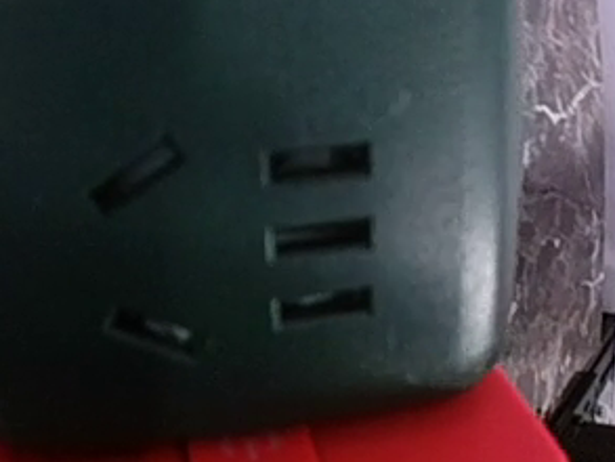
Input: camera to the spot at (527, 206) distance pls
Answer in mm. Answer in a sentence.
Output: Its depth is about 419 mm.
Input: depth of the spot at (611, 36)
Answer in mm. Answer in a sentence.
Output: The spot at (611, 36) sits about 632 mm away.
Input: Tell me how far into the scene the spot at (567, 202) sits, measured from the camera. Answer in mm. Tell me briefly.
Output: Depth: 494 mm.
